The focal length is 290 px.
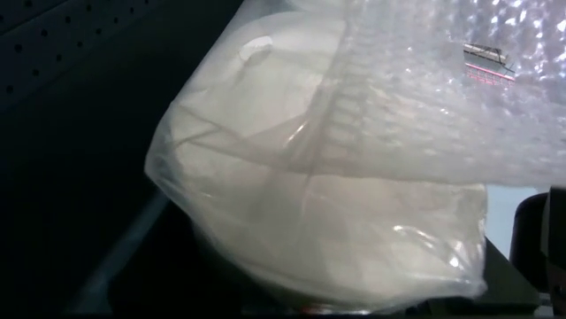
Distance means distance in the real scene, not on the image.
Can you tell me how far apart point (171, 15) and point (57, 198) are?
0.809 ft

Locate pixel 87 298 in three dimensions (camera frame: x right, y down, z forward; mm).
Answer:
(-120, 83, 178)

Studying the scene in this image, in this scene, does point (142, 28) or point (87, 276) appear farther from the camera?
point (142, 28)

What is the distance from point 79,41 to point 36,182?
5.84 inches

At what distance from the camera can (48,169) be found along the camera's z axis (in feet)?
0.719

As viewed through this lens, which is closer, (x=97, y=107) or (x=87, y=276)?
(x=87, y=276)

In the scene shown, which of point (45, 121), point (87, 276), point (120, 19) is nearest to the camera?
point (87, 276)

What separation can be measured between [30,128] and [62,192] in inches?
2.75

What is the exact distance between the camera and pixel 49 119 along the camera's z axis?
9.54 inches

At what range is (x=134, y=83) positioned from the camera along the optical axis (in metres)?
0.279

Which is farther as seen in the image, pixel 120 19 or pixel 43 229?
pixel 120 19

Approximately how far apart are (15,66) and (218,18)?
0.680 feet

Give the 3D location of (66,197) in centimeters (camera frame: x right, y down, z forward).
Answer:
(-15.7, 2.4, 21.1)

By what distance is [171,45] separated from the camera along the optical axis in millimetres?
315

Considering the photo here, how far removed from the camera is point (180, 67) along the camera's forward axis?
0.974 ft

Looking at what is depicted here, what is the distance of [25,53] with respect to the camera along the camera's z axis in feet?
0.787

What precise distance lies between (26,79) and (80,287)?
188mm

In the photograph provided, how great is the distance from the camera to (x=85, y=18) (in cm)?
27.6

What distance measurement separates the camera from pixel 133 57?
29.8 cm

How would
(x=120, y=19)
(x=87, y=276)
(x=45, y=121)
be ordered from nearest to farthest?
1. (x=87, y=276)
2. (x=45, y=121)
3. (x=120, y=19)

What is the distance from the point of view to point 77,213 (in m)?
0.206

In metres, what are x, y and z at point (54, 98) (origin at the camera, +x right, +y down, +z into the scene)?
(-0.200, -0.058, 0.254)

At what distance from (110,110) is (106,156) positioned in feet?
0.164
